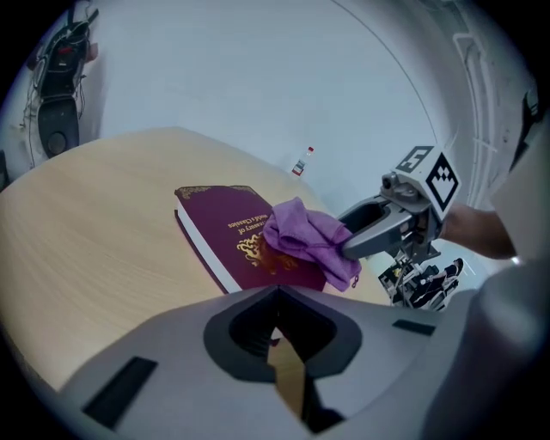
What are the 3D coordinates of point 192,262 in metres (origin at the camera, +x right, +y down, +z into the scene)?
(-0.098, 0.052, 0.140)

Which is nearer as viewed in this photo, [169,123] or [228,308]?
[228,308]

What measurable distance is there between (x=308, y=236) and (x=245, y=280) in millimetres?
86

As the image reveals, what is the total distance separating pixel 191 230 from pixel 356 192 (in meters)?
1.299

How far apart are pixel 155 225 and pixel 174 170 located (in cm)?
19.2

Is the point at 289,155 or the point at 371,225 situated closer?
the point at 371,225

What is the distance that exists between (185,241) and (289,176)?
0.786 meters

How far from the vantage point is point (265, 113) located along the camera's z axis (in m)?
0.661

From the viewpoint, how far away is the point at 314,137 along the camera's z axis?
77.8 cm

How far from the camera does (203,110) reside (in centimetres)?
59.3

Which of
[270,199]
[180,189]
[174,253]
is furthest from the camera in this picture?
[270,199]

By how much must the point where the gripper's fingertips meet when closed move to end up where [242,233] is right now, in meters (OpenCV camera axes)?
(-0.047, -0.036, 0.051)

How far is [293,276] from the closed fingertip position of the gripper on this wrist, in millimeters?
40

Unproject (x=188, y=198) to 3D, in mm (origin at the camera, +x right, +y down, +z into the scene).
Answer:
(-113, -29, 154)

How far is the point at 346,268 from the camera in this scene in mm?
157

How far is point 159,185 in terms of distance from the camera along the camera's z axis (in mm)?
201

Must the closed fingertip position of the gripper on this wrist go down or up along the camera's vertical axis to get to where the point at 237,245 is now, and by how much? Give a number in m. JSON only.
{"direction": "up", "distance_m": 0.025}

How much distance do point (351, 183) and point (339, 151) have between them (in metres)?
0.318

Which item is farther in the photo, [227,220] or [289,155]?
[289,155]

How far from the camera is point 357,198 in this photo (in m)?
1.110

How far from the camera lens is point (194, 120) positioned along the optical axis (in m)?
0.619

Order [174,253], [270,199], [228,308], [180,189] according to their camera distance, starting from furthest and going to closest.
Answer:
[270,199] → [180,189] → [174,253] → [228,308]

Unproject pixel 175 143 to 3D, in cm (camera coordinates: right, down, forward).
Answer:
(-37.7, -29.4, 38.9)

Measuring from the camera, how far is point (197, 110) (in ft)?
1.918

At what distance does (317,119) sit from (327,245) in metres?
0.909

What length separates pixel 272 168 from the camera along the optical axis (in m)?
0.774

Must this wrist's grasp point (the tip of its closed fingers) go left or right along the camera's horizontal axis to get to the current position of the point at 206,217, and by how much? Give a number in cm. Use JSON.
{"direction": "left", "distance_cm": 8.9}
